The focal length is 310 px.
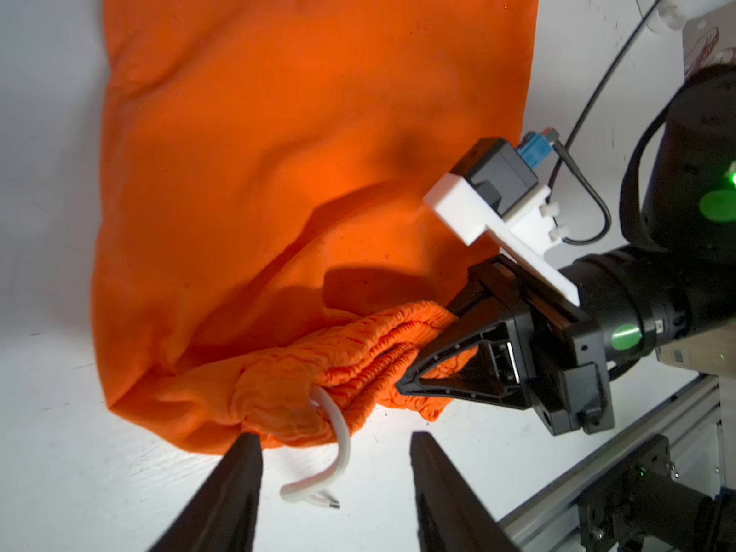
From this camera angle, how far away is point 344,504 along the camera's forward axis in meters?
0.219

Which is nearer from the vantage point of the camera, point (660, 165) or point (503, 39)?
point (660, 165)

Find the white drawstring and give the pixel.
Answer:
(342, 444)

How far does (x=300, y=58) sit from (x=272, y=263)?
117 millimetres

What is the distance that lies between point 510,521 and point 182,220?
370mm

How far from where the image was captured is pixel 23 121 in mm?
127

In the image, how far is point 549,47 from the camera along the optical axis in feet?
1.092

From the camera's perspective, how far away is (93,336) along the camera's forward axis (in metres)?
0.138

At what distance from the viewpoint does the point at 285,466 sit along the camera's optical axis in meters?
0.196

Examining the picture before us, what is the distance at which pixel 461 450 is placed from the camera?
276mm

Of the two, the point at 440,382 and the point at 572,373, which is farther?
the point at 440,382

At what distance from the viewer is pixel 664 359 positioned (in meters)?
0.461

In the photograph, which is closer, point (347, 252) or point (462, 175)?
point (462, 175)

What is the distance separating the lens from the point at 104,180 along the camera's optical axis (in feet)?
0.464

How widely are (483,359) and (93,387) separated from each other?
8.41 inches

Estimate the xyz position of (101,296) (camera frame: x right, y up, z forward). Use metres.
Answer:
(-0.129, -0.009, 0.138)

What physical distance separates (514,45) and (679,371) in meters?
0.516

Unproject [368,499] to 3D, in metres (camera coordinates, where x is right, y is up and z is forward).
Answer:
(-0.001, -0.153, 0.229)
